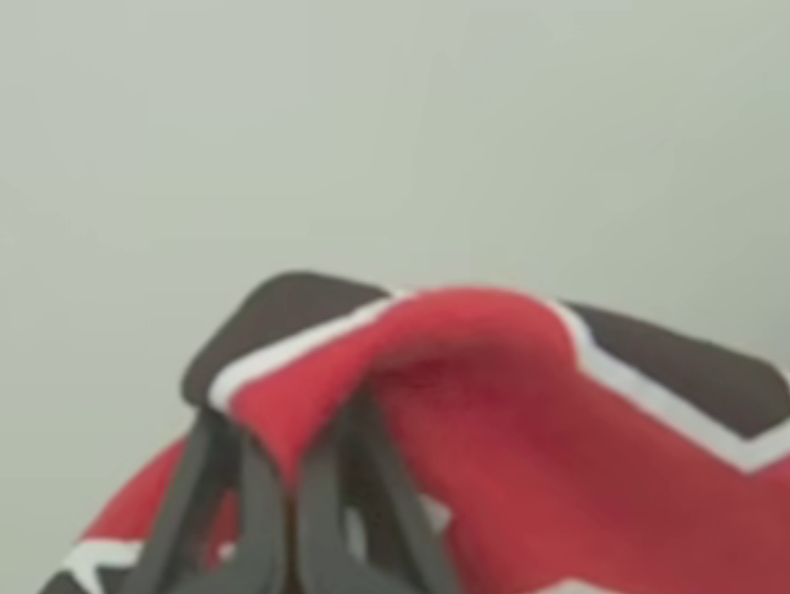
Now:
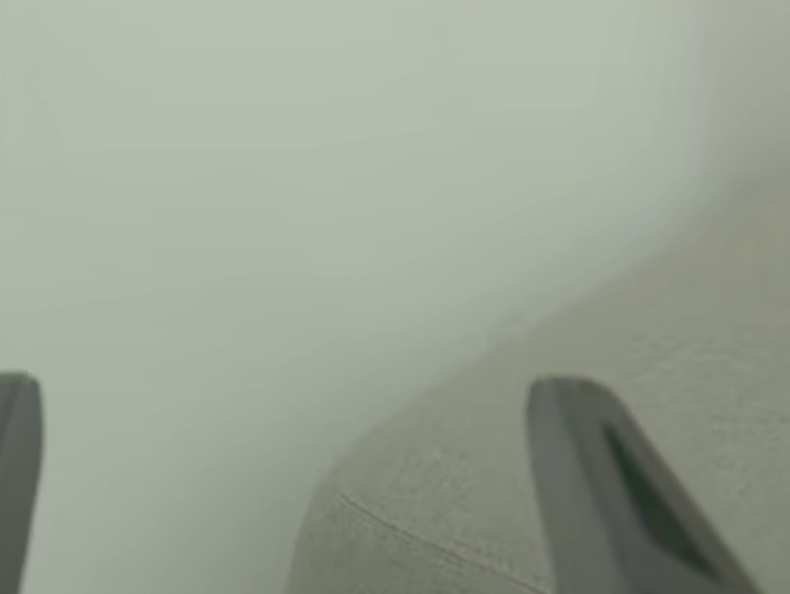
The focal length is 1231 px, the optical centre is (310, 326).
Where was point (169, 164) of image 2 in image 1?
[734, 39]
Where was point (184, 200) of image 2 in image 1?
[752, 73]
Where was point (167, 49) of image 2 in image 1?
out of view
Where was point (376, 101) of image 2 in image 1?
out of view
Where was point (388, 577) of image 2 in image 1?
out of view
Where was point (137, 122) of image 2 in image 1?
[698, 1]
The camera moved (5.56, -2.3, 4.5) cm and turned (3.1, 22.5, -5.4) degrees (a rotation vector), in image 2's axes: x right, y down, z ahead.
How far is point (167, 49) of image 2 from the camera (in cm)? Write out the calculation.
Same point in image 1: out of view, so can't triangulate
Depth by eye ≈ 79.0 cm
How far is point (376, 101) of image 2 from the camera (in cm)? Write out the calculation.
Same point in image 1: out of view, so can't triangulate
Depth by eye ≈ 91.2 cm
